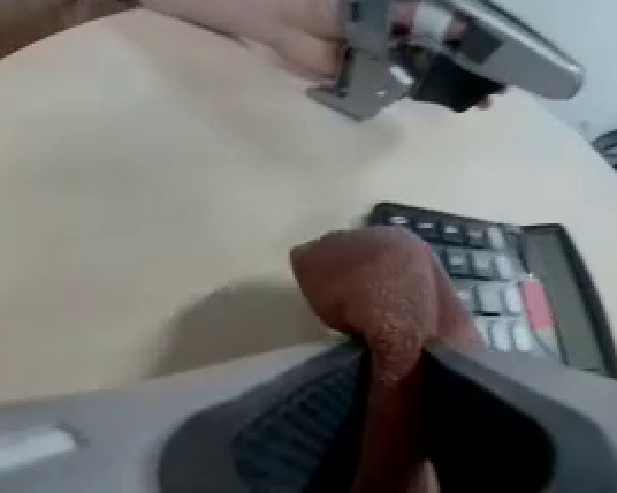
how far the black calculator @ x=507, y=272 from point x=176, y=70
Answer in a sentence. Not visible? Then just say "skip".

They're about 0.246 m apart.

